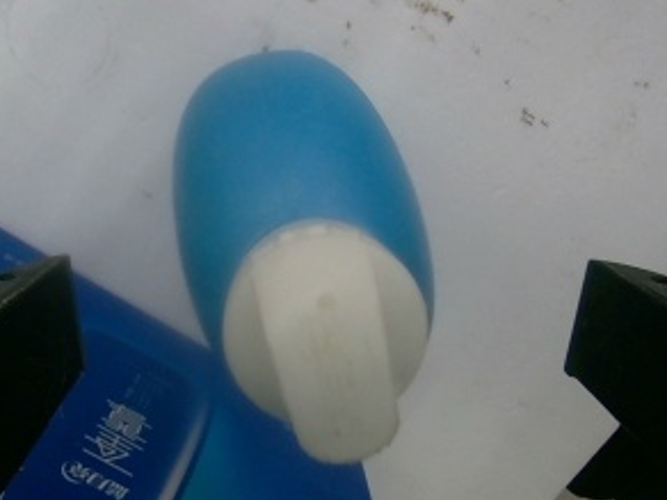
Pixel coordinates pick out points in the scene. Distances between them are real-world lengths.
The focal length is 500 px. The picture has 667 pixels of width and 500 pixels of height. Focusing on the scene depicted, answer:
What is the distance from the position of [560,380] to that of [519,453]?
0.05 metres

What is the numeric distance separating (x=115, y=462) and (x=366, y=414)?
0.12m

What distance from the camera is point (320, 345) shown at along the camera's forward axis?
0.230 feet

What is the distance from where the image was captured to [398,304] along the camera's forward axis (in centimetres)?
7.9

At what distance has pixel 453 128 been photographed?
26.3cm

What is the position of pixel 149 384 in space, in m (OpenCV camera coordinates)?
(-0.079, 0.058, 0.205)

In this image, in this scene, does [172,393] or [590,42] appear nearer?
[172,393]

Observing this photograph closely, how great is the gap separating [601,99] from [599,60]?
19 millimetres

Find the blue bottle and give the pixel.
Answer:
[293, 197]

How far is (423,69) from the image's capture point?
255 mm

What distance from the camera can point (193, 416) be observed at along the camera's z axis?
8.09 inches

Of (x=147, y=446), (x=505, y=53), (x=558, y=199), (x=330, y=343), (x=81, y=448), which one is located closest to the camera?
(x=330, y=343)

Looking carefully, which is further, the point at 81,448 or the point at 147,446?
the point at 147,446

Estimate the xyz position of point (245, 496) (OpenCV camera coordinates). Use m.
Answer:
(-0.033, 0.093, 0.183)

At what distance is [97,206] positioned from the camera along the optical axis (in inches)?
9.76

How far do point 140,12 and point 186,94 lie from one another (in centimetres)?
4.3

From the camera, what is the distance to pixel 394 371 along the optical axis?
0.08m

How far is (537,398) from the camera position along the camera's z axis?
1.008ft
